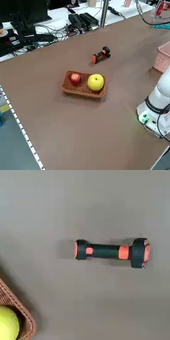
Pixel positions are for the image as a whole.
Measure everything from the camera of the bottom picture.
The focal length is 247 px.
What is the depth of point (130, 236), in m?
0.641
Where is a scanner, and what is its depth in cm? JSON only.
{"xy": [111, 250], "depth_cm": 57.6}
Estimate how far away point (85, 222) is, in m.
0.634
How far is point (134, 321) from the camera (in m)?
0.679
